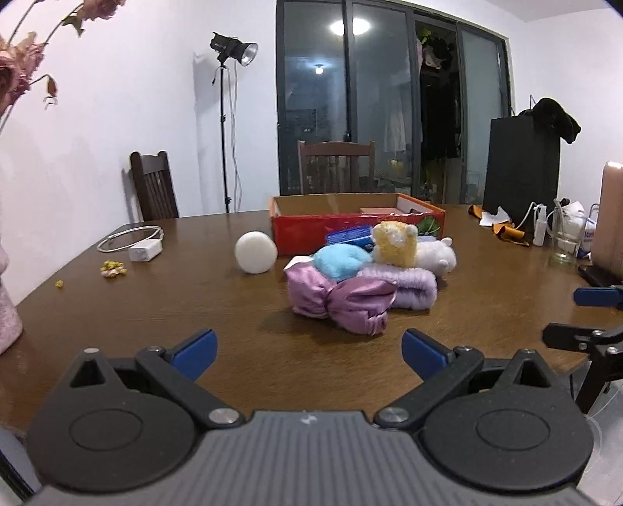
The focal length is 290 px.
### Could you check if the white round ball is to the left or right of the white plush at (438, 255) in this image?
Left.

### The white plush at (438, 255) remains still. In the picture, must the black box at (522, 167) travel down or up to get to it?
Down.

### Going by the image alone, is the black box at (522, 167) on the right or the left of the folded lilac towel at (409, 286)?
Right.

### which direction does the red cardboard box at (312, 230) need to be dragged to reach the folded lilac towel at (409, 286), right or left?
Right.

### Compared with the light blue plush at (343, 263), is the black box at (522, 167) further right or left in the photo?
Right.

